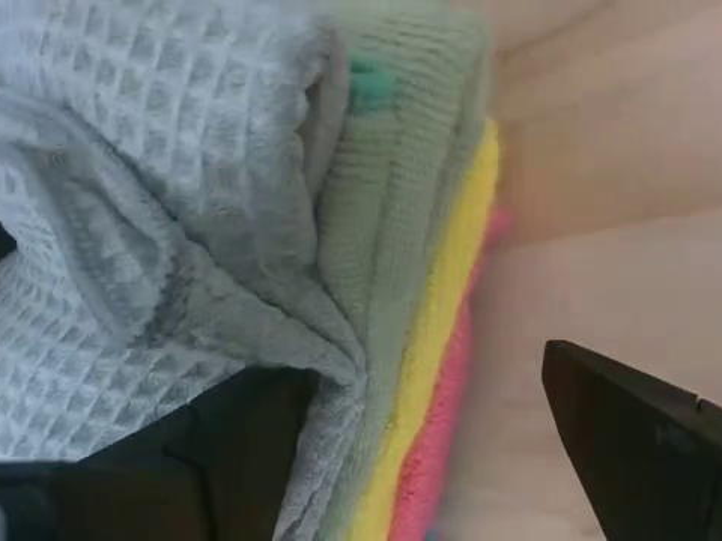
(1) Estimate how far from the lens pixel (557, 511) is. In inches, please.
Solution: 5.4 in.
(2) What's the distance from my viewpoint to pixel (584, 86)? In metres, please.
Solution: 0.123 m.
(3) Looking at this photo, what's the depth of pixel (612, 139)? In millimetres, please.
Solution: 120 mm.
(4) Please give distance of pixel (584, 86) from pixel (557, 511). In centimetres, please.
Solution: 11.7 cm.
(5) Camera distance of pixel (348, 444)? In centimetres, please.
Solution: 10.1 cm.
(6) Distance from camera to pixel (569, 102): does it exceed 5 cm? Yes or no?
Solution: Yes.
